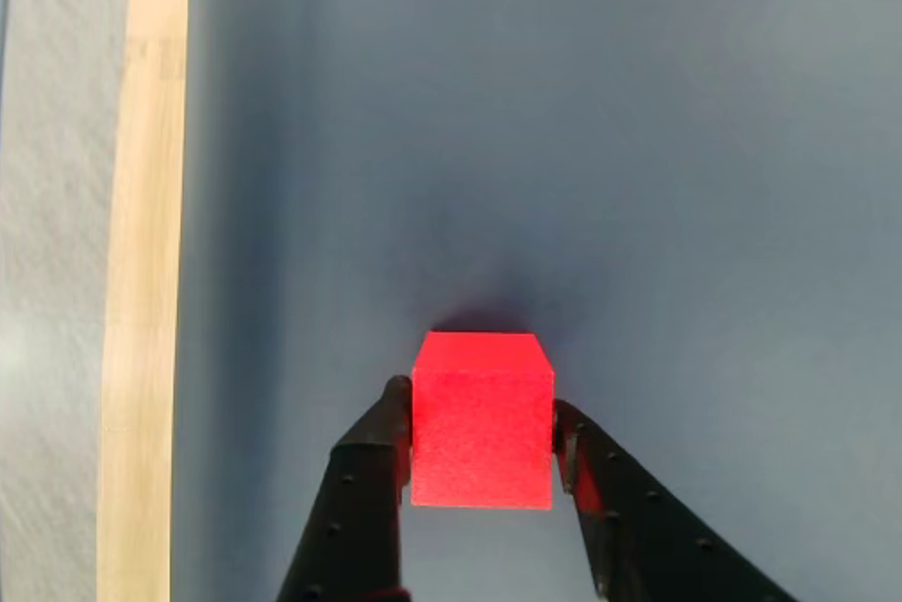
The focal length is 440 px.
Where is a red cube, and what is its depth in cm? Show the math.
Location: (483, 384)
Endpoints: (414, 419), (551, 421)
Size in pixels = sqrt((551 - 414)^2 + (421 - 419)^2) = 137 px
Actual size: about 3.6 cm
Distance = focal length * actual size / size in pixels = 440 * 3.6 / 137 = 11.6 cm
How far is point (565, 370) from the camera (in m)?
0.162
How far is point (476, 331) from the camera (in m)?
0.162
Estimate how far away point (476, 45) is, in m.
0.156
